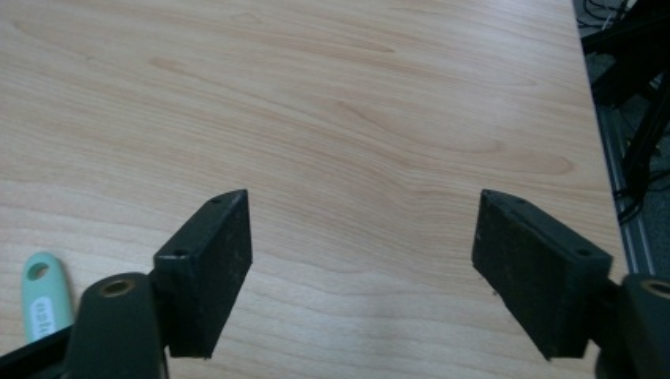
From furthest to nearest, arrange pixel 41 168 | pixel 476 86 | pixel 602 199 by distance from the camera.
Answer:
pixel 476 86
pixel 602 199
pixel 41 168

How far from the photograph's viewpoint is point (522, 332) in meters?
0.149

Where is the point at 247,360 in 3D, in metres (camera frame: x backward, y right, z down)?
(-0.134, -0.034, 0.067)

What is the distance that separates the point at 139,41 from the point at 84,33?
0.034 meters

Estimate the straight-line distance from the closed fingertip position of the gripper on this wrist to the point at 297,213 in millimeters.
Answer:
60

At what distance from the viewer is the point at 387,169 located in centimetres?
18.3

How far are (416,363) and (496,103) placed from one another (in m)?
0.162

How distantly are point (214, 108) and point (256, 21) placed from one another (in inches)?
3.14

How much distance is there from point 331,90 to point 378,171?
0.199 ft

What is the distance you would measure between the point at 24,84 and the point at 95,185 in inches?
3.27

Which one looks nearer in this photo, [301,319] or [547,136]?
[301,319]

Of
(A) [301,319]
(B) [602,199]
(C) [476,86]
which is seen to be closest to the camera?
(A) [301,319]

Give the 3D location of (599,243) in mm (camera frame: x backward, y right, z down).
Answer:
(-174, 135, 28)

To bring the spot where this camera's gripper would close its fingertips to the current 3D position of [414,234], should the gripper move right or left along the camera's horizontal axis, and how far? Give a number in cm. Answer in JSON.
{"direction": "right", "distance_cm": 3.0}

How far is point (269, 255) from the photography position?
155 millimetres

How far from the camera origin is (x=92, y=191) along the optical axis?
16.1 centimetres

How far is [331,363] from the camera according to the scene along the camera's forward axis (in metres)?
0.136

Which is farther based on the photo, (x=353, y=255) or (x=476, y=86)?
(x=476, y=86)

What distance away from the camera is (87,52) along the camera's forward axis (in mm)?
203

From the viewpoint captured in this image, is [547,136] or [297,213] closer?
[297,213]

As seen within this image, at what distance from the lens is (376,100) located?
0.676 ft

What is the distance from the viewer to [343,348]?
5.50 inches

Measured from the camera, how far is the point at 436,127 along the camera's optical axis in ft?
0.658

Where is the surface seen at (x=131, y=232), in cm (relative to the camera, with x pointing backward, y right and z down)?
(-15.4, -9.1, 2.0)

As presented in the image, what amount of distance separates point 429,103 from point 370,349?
14.3cm

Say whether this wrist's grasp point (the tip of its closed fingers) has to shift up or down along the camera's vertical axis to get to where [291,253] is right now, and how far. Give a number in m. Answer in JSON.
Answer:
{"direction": "down", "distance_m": 0.023}

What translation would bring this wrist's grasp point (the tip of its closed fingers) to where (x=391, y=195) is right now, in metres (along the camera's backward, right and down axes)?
(-0.064, 0.020, -0.004)
